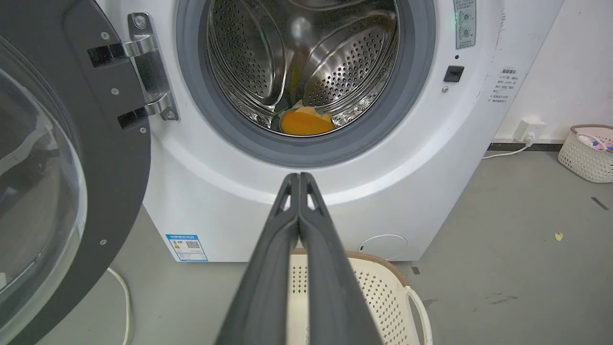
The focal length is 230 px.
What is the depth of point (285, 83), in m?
0.68
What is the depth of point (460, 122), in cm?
34.4
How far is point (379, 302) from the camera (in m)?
0.48
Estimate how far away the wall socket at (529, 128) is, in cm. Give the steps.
True size: about 10.3 cm
Edges: (522, 142), (535, 119)
Apparent size = sqrt((535 - 522)^2 + (142 - 119)^2) = 26 px
Depth = focal length * true size / apparent size = 230 * 10.3 / 26 = 91.1 cm
